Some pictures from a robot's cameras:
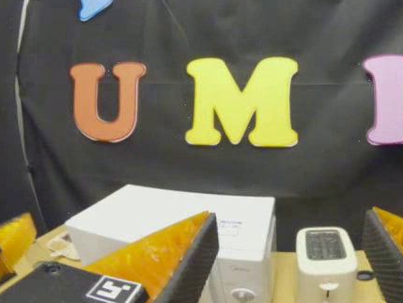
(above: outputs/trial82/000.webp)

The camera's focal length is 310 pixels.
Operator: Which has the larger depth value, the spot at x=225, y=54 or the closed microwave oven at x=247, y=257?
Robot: The spot at x=225, y=54.
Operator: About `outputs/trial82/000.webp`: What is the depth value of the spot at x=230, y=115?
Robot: Approx. 950 mm.
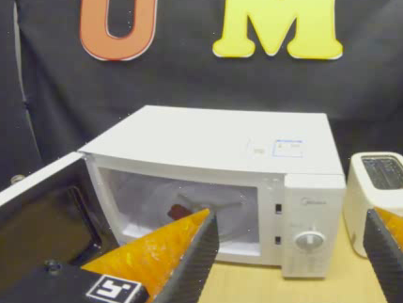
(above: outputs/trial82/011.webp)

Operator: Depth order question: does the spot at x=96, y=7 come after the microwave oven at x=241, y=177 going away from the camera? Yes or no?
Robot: Yes.
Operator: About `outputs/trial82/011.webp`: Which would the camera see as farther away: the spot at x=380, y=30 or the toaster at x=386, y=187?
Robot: The spot at x=380, y=30.
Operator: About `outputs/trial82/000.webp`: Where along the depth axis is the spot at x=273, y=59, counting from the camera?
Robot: Approx. 875 mm.
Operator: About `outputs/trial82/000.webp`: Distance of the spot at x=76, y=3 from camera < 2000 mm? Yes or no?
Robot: Yes.
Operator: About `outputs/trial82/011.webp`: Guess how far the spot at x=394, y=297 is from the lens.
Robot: Approx. 85 mm.
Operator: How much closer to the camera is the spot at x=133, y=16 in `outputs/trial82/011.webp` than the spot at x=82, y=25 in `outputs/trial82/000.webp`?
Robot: 197 mm.
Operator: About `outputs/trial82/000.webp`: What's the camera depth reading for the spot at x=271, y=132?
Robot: Approx. 918 mm.
